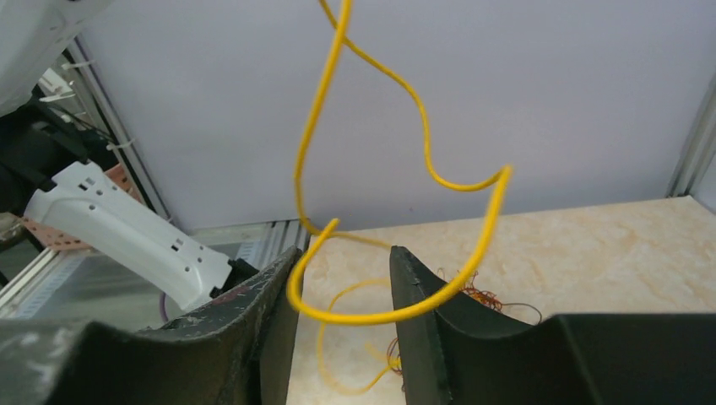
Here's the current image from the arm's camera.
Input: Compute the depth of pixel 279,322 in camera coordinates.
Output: 4.1 inches
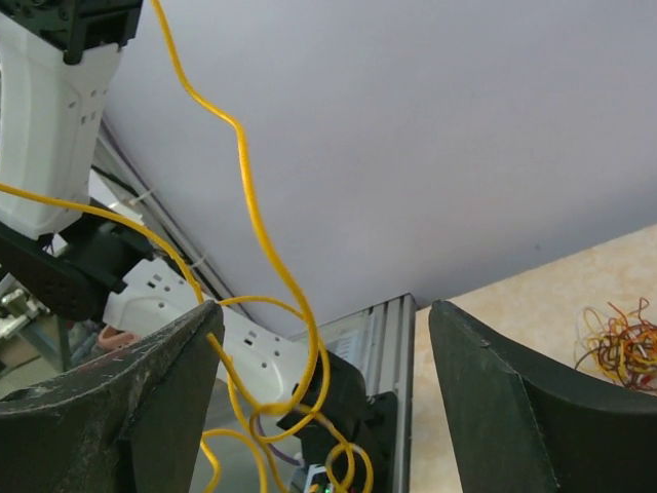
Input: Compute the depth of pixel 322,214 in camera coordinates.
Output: 27.5 inches
